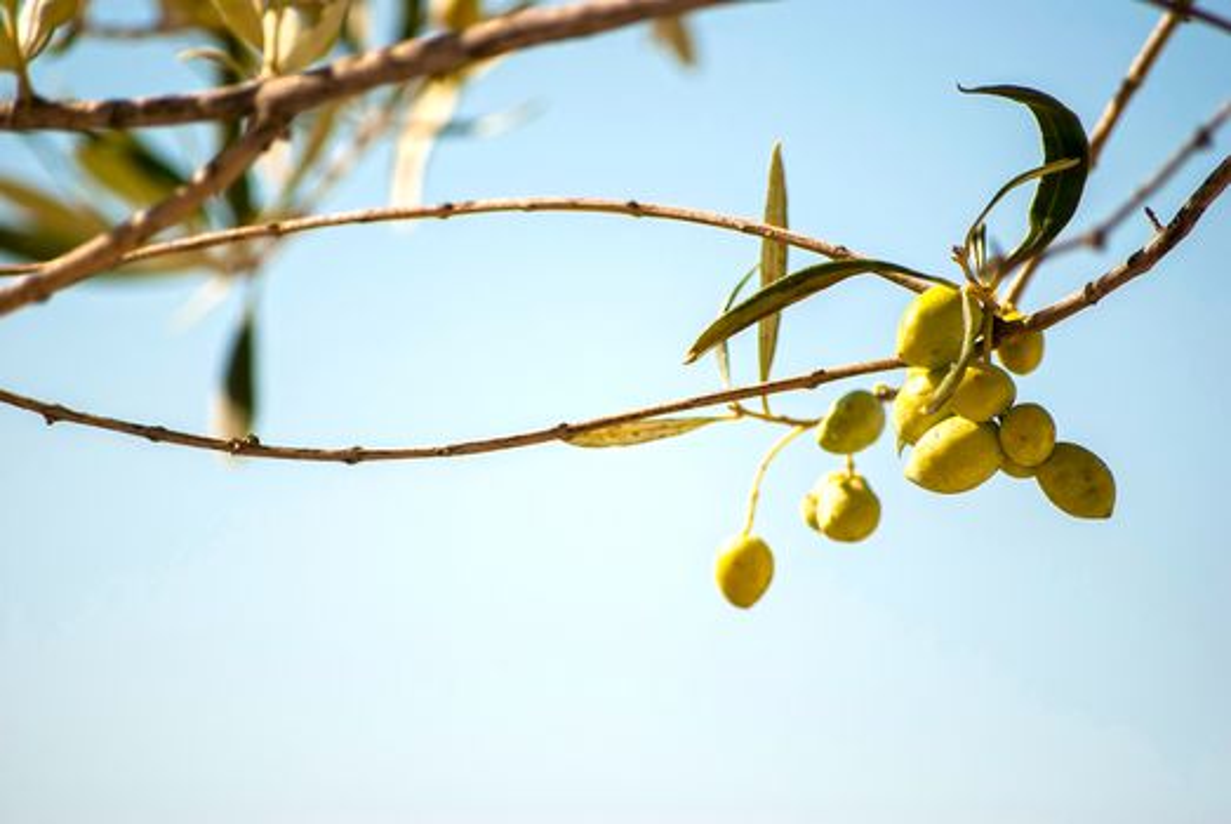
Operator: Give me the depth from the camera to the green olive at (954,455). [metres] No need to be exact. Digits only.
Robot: 0.39
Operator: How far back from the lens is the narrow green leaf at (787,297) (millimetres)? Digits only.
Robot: 397
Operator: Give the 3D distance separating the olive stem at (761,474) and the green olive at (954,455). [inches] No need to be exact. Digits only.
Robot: 3
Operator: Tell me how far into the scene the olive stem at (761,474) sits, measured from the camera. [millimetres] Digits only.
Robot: 467
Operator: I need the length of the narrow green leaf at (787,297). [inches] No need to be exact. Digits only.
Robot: 2
